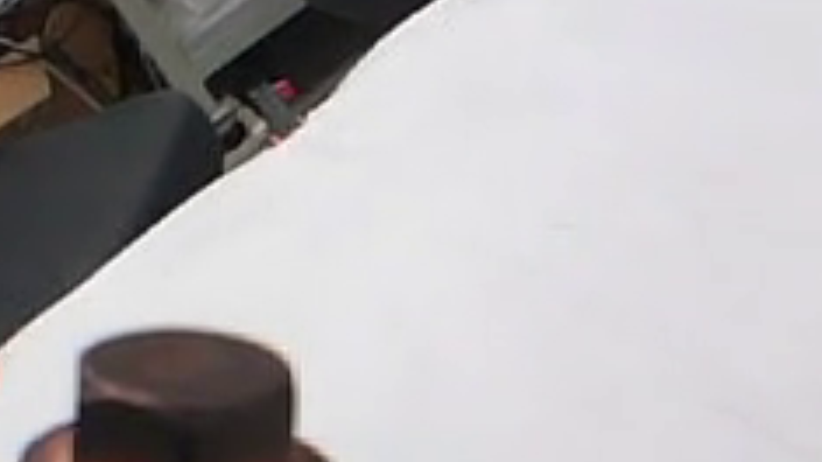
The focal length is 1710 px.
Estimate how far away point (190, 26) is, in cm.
261.6
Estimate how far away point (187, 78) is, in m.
2.604
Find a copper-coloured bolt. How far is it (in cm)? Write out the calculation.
Location: (176, 460)
Edges: (48, 436), (307, 447)
Size in the image = √((307 - 48)² + (447 - 436)²) = 259 px
Actual size ≈ 1.6 cm
Distance = focal length · actual size / size in the image = 1710 · 1.6 / 259 = 10.6 cm
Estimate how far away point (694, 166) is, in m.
0.535
